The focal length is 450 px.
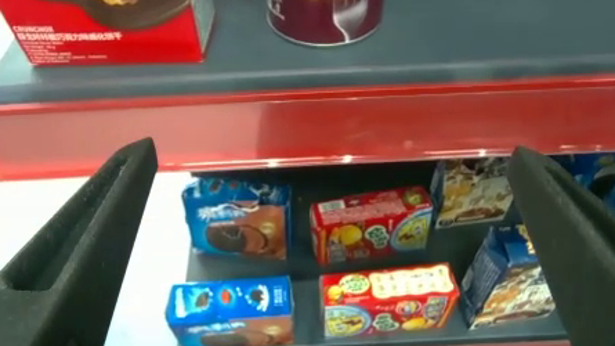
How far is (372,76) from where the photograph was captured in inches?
8.64

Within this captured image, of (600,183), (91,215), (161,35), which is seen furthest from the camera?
(600,183)

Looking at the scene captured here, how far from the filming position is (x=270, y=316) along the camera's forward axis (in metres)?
0.457

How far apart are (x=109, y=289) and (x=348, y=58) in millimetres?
165

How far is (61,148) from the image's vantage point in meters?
0.219

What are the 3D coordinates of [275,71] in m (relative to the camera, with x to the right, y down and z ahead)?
(-0.015, -0.049, 0.219)

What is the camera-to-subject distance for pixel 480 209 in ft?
1.937

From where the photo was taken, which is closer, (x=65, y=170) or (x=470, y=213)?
(x=65, y=170)

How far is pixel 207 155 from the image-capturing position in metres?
0.225

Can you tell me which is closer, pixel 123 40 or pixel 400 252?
pixel 123 40

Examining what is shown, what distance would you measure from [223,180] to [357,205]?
0.529 feet

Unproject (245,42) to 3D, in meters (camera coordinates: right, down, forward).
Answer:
(-0.032, -0.067, 0.235)

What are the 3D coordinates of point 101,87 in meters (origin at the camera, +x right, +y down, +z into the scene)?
(-0.099, -0.041, 0.215)

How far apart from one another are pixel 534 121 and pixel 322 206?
0.332m

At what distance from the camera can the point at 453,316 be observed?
0.533m

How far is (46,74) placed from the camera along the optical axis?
219 millimetres

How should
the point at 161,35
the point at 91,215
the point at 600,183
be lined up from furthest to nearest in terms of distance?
the point at 600,183, the point at 161,35, the point at 91,215

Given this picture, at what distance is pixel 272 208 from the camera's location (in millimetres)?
531

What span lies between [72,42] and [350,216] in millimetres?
375

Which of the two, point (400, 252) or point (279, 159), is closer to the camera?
point (279, 159)

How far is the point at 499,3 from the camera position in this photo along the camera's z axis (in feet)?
0.849

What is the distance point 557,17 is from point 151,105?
0.218 m

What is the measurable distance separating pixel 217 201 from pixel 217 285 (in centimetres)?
10.3
